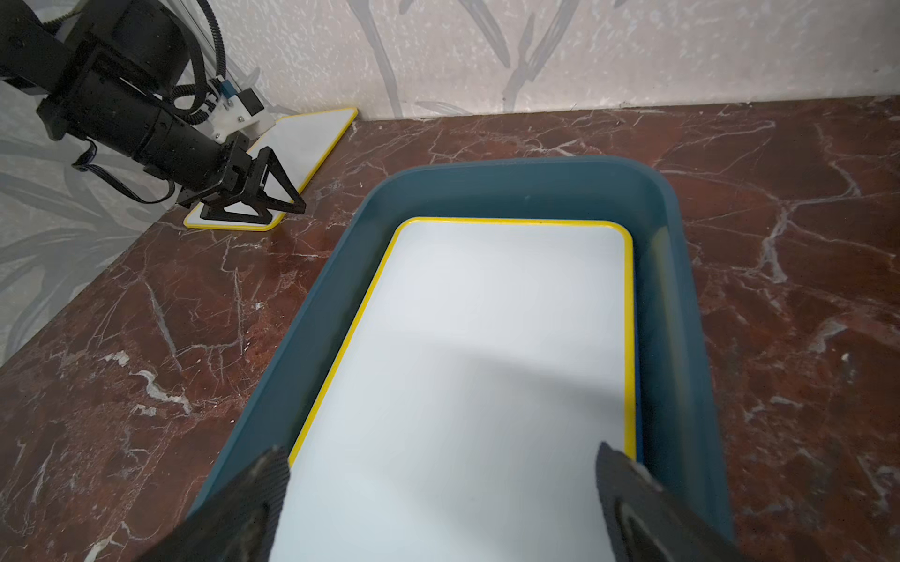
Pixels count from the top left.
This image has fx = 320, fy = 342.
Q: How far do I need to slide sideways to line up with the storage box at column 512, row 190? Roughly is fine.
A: About 6 centimetres right.
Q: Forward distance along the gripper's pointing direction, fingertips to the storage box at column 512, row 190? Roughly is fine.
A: It's 23 centimetres.
